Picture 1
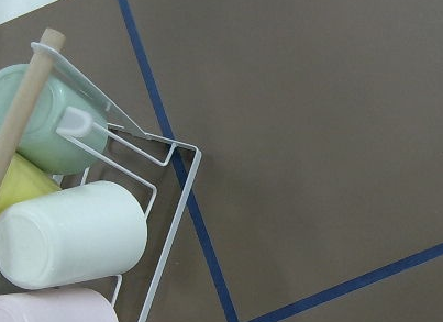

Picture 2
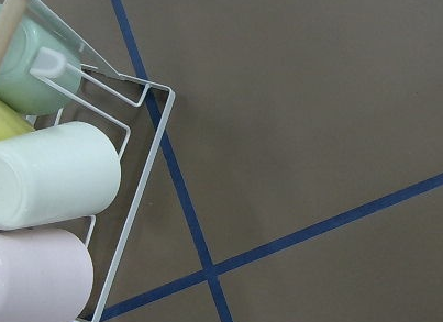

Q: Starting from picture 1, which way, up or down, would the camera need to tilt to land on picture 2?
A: down
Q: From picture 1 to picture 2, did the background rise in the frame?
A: yes
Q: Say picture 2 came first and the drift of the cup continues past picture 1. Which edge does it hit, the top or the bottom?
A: the bottom
